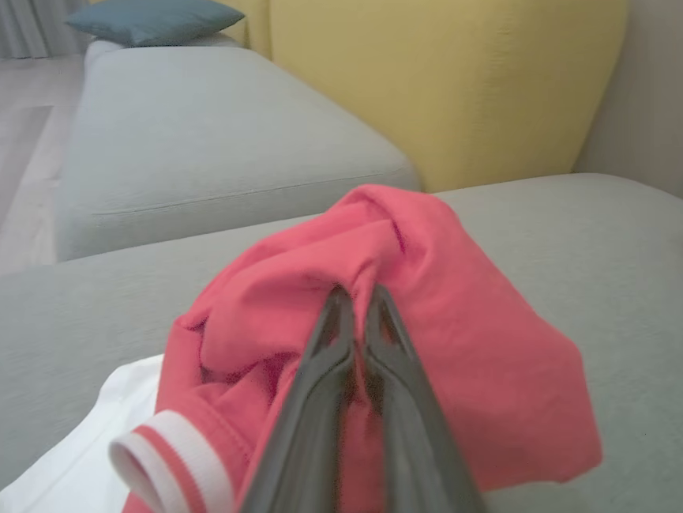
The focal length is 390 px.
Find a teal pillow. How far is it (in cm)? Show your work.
Location: (163, 17)
Endpoints: (66, 21), (243, 16)
Apparent size = √((243 − 66)² + (21 − 16)²) = 177 px
Real size ≈ 64.5 cm
Distance from the camera = focal length × real size / apparent size = 390 × 64.5 / 177 = 142.1 cm
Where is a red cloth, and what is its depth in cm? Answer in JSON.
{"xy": [527, 454], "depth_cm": 10.9}
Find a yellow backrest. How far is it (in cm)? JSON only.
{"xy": [457, 49], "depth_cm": 59.9}
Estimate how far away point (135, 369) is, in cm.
23.5
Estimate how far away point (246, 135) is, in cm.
63.4
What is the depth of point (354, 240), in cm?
11.2
